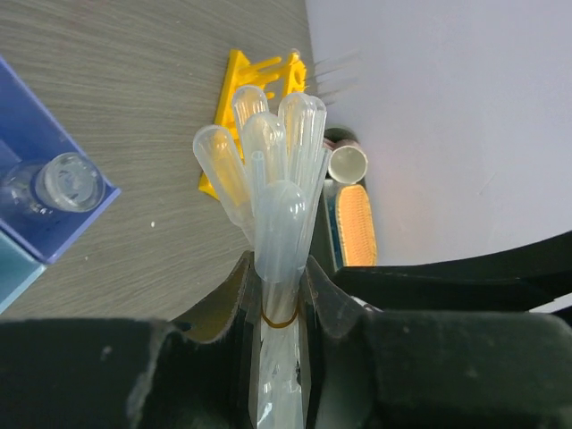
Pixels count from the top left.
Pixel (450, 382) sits 3.1cm from the camera.
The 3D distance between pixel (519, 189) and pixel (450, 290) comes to 65.1cm.
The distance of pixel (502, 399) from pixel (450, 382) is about 0.4cm.
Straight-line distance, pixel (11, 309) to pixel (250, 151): 24.9cm.
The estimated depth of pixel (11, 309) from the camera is 26.3cm.
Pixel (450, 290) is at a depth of 16.3cm.
